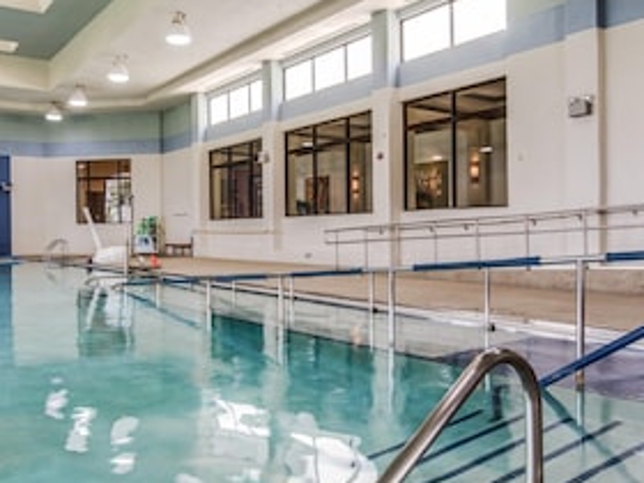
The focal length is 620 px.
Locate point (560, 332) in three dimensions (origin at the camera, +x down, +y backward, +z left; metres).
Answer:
(0.66, -4.62, -1.72)

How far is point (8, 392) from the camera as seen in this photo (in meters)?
3.89

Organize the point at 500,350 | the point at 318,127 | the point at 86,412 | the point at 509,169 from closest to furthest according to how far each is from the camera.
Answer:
1. the point at 500,350
2. the point at 86,412
3. the point at 509,169
4. the point at 318,127

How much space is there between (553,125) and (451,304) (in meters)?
3.11

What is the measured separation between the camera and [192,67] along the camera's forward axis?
513 inches

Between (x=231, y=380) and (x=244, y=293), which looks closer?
(x=231, y=380)

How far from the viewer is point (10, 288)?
380 inches

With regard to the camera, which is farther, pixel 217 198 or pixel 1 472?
pixel 217 198

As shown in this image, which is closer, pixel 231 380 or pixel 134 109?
pixel 231 380

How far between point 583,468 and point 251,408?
1.77 metres

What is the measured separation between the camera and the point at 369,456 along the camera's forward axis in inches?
115

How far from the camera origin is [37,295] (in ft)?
28.7

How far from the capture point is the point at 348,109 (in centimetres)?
1097

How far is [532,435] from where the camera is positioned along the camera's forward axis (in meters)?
1.50

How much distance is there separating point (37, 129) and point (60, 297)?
10257 millimetres

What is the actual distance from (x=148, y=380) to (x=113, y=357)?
0.84m

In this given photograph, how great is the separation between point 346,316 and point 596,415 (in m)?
3.61

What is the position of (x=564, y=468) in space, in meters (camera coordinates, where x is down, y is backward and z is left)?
(0.95, -2.67, -1.01)

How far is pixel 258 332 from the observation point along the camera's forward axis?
6.06 m

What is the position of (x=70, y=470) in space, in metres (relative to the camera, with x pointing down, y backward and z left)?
(1.00, -2.70, 1.11)

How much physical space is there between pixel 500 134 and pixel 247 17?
14.6ft

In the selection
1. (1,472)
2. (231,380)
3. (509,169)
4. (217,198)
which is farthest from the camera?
(217,198)

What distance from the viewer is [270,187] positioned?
12.8 metres
